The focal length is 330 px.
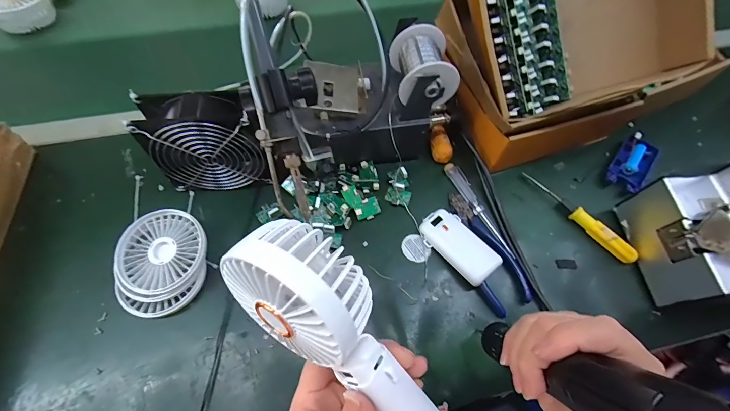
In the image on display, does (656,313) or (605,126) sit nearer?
(656,313)

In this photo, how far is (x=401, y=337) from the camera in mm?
357

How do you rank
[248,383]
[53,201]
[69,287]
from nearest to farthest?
[248,383], [69,287], [53,201]

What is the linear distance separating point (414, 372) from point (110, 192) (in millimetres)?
421

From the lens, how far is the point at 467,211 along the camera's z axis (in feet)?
1.34

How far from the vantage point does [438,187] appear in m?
0.43

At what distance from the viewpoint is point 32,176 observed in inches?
16.46

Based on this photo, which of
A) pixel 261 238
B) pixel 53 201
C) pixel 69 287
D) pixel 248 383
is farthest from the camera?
pixel 53 201

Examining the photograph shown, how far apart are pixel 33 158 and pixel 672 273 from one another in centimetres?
76.5

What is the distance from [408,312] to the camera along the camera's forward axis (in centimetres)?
35.6

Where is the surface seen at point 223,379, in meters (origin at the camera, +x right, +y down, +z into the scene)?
(-0.139, 0.171, 0.327)

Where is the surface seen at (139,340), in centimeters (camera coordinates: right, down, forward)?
(-22.8, 13.6, 33.7)

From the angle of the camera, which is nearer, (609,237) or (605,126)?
(609,237)

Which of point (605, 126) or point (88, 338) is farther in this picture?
point (605, 126)

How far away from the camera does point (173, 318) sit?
0.35 m

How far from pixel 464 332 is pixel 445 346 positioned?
26 mm

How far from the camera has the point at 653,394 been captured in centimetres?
15.0

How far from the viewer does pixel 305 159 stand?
392 millimetres

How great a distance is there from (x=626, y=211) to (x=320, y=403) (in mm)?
411

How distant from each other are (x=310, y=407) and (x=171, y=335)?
199 mm

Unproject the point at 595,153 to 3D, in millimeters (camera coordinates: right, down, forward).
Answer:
(320, -73, 462)

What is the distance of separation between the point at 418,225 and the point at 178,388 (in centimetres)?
30.0

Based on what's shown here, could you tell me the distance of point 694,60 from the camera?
336 millimetres
